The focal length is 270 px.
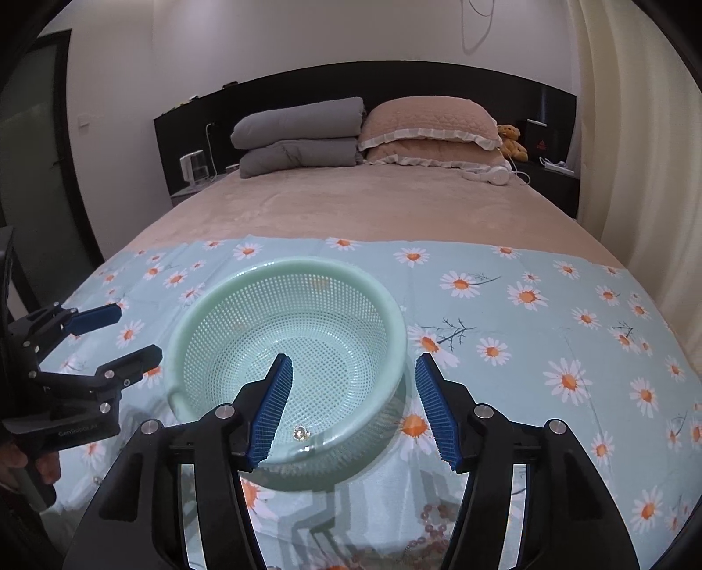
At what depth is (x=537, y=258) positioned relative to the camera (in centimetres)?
41.2

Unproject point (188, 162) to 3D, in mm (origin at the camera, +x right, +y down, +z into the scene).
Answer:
(-998, -805, 1311)

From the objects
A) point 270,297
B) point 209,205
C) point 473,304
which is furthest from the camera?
point 209,205

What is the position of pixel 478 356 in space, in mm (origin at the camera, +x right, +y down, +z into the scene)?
(140, 70, 263)

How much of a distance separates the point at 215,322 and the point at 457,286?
1.037ft

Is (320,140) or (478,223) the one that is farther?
(320,140)

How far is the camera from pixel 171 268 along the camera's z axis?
18.77 inches

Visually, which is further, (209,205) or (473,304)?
(209,205)

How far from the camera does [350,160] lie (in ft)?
3.65

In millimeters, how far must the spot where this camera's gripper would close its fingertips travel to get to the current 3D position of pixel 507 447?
85

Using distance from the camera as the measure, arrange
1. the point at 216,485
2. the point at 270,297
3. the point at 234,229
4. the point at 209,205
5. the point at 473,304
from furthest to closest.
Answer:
the point at 209,205 > the point at 234,229 > the point at 473,304 > the point at 270,297 > the point at 216,485

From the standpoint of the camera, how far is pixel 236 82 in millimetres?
1255

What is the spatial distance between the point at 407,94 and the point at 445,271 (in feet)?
4.38

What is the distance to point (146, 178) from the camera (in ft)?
4.95

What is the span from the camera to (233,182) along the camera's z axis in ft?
3.65

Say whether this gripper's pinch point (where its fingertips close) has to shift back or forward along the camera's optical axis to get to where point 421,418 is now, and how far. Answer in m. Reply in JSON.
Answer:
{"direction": "forward", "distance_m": 0.085}

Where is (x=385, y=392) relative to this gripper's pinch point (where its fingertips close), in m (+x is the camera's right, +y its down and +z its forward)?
(0.022, 0.028, 0.035)

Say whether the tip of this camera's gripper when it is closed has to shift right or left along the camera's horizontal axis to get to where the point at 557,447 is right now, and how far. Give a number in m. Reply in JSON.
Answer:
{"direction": "right", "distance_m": 0.060}

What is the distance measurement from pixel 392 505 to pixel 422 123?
1.25 m

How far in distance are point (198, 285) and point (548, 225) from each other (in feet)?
2.62

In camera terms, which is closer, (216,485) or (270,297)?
(216,485)

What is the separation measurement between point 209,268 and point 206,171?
1.43m

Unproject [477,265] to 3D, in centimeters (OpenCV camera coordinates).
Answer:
(20.7, -4.4, 40.3)

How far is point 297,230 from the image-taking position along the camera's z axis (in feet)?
1.81

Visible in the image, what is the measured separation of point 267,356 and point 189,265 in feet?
1.08

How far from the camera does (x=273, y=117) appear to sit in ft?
3.39

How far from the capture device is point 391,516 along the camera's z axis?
149mm
